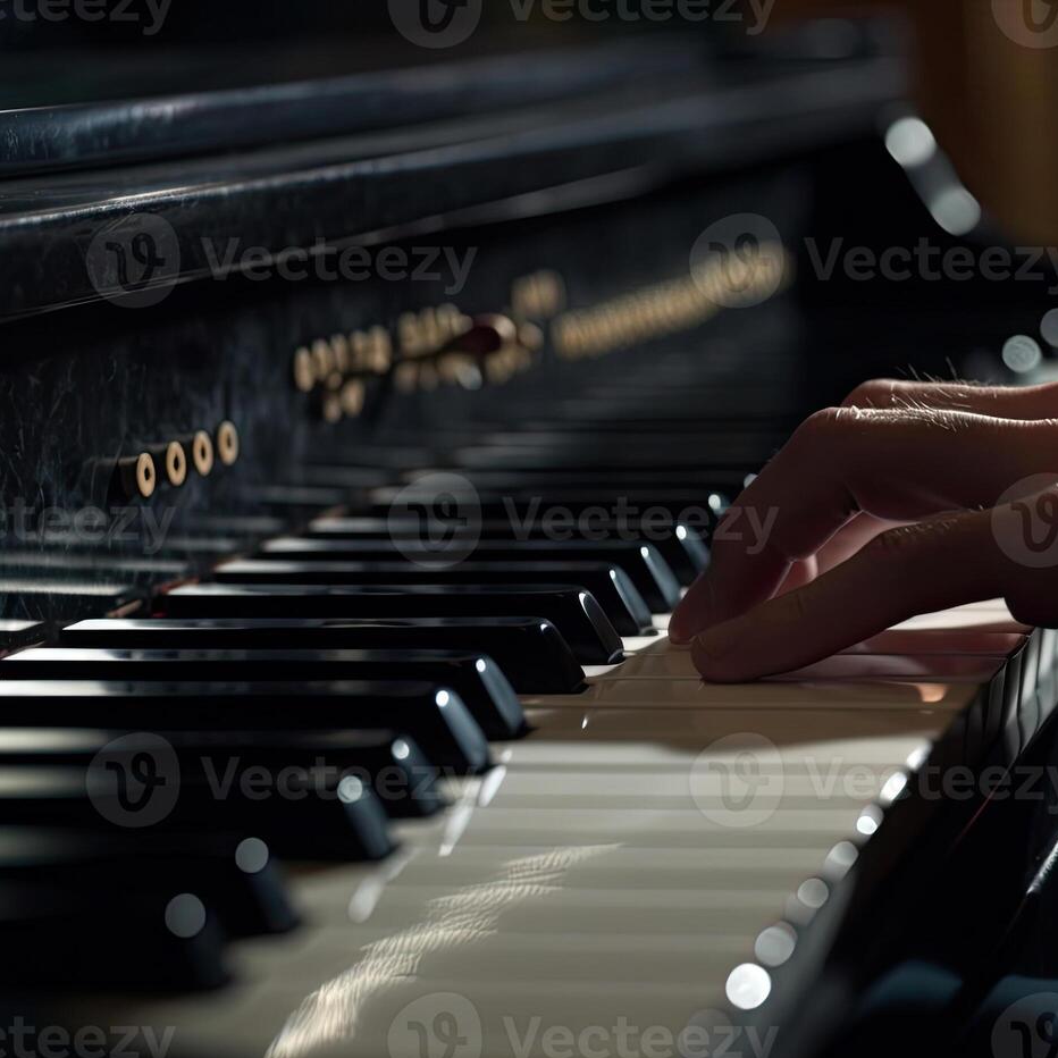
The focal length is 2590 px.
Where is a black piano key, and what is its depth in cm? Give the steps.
Location: (282, 664)
Edges: (6, 660), (512, 689)
Apparent span = sqrt((512 - 6)^2 + (689 - 660)^2) = 507 px
Actual span ≈ 9.0 cm
Distance from the camera = focal length * actual span / apparent span = 2590 * 9.0 / 507 = 46.0 cm
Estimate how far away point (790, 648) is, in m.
0.479
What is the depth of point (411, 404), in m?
0.649
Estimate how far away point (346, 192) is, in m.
0.543
